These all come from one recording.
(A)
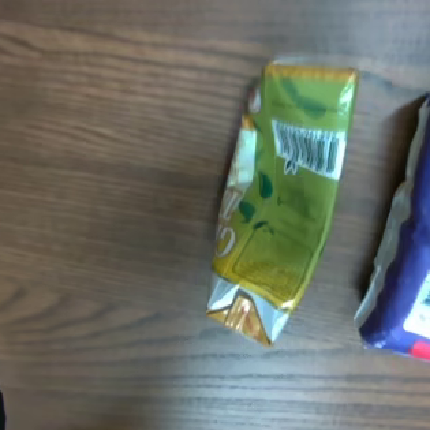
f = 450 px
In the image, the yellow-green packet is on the right.
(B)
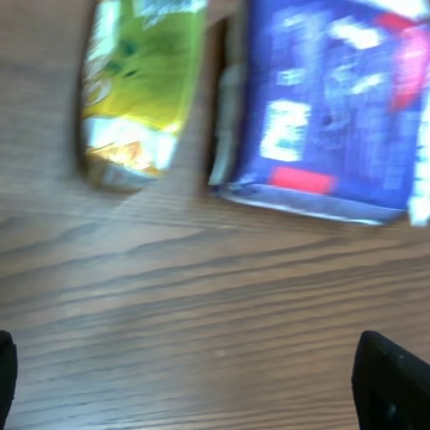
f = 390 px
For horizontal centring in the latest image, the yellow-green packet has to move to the right.
